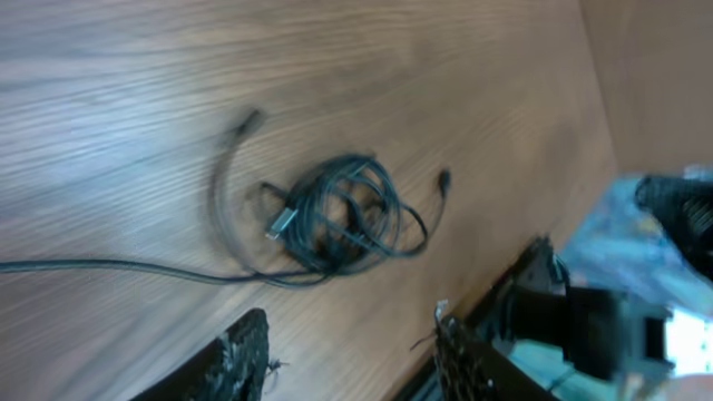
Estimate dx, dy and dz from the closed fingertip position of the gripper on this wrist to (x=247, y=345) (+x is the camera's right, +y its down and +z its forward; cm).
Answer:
(-2.2, -0.3, -1.9)

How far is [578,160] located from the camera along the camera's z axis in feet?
2.219

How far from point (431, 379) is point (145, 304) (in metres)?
0.281

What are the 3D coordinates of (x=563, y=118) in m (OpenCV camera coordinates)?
(0.370, -0.149, 0.647)

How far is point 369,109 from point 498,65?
270mm

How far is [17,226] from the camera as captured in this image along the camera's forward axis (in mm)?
200

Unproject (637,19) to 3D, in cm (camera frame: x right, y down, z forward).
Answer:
(53.1, -34.4, 67.9)

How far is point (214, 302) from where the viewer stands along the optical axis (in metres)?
0.263

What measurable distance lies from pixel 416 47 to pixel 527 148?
0.262 m

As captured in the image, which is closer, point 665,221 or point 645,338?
point 665,221

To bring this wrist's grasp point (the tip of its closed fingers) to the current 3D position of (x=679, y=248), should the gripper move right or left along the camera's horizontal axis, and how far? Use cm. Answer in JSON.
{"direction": "right", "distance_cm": 20.5}

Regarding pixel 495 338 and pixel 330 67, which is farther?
pixel 495 338

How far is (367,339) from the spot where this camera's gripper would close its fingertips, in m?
0.270

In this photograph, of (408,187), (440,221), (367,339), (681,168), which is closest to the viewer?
(367,339)

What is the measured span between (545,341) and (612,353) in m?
0.068

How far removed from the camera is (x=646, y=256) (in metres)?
0.842

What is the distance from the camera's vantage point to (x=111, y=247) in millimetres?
227

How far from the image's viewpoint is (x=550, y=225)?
59.1 cm

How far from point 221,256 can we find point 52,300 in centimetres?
9.8

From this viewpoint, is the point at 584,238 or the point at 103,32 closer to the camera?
the point at 103,32

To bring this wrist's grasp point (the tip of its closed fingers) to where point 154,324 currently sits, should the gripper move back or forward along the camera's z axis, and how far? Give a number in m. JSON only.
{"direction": "forward", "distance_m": 0.143}

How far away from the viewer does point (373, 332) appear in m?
0.352

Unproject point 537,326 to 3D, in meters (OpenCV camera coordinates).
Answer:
(0.195, 0.136, 0.389)

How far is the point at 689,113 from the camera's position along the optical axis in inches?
27.04

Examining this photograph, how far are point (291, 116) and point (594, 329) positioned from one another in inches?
13.42

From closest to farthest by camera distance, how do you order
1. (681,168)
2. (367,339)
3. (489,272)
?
(367,339) → (489,272) → (681,168)

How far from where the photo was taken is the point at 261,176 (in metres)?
0.291
